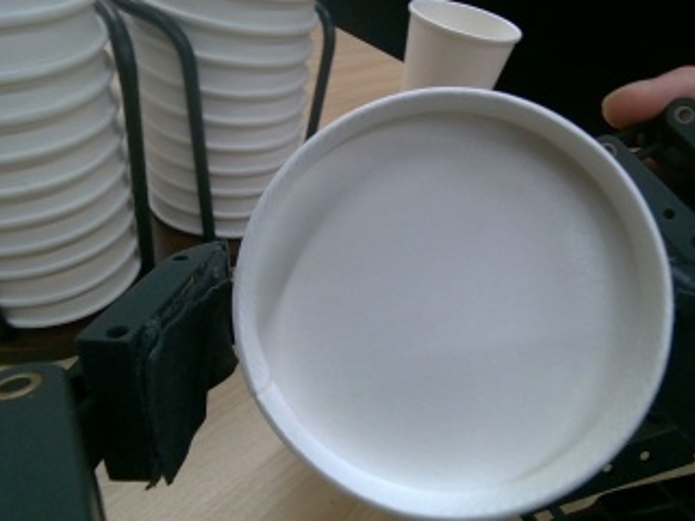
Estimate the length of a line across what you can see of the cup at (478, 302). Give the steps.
Real size ≈ 7.3 cm
Endpoints: (233, 302), (672, 302)
Apparent size = 672 − 233 = 439 px
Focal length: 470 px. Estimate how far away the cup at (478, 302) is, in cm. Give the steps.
Depth = focal length × real size ÷ apparent size = 470 × 7.3 ÷ 439 = 7.8 cm
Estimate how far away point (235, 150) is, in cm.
23.2
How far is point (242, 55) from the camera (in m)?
0.203
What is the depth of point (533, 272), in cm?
8.4
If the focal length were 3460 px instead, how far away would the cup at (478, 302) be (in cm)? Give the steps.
Depth = focal length × real size ÷ apparent size = 3460 × 7.3 ÷ 439 = 57.5 cm
